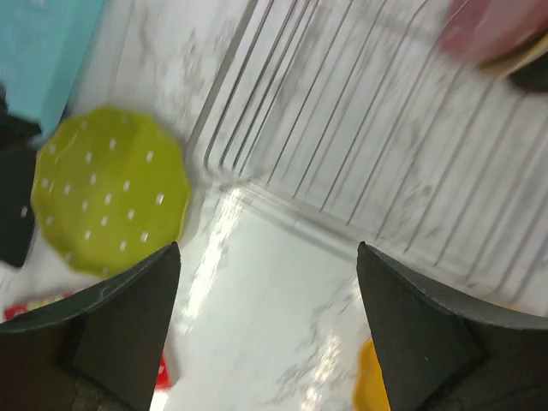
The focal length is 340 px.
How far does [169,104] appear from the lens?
38.4cm

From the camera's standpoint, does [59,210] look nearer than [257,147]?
No

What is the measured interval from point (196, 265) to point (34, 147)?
0.247 m

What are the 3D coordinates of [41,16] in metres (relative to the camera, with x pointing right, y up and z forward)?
(-0.280, 0.230, 0.403)

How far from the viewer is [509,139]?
0.324m

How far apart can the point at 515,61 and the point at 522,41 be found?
1.4cm

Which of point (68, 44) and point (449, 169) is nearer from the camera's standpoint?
point (449, 169)

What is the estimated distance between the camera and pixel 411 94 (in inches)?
13.35

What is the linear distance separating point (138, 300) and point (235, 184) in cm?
27.3

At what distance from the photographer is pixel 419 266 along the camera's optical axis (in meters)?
0.339

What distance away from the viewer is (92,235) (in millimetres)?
392

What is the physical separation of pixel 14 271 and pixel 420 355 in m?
0.499

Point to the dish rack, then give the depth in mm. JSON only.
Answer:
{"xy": [385, 128], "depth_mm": 344}

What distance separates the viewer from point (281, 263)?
363 millimetres

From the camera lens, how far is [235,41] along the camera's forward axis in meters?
0.370

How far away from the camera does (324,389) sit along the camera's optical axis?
35.6 cm

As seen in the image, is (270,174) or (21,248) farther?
(21,248)

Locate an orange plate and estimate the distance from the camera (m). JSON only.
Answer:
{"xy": [370, 387], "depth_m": 0.337}

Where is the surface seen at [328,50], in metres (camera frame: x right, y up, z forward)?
(0.059, 0.166, 0.353)
